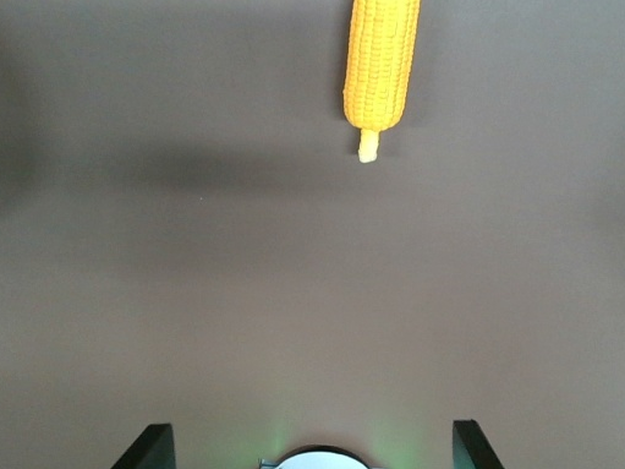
Is the corn less than 60 cm from the gripper's fingertips? (Y/N) Y.
